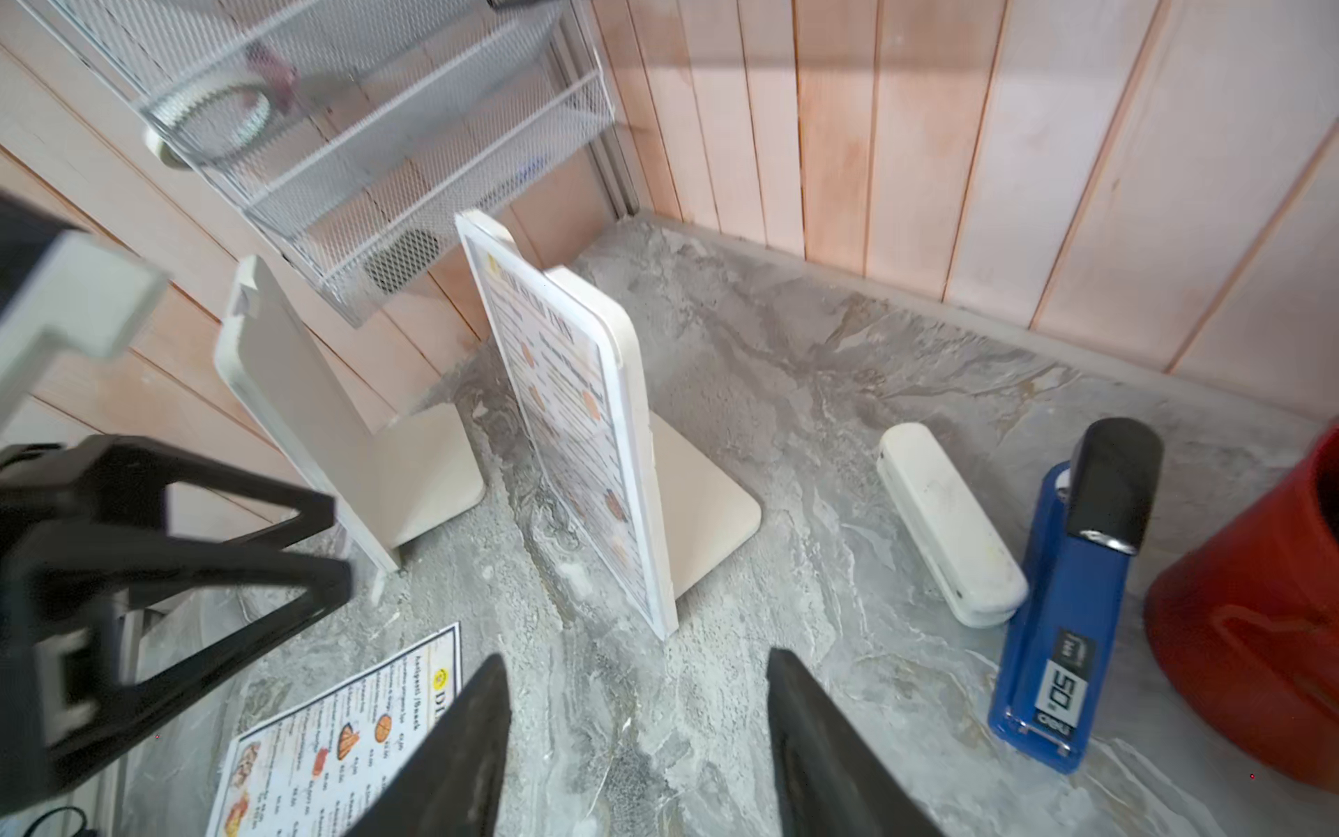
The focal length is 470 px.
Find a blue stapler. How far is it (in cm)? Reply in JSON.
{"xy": [1090, 521], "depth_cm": 21.7}
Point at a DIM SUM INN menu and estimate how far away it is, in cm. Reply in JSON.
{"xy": [314, 765], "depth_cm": 33.8}
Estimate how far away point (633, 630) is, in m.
0.314
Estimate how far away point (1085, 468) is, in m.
0.226
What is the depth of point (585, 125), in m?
0.491
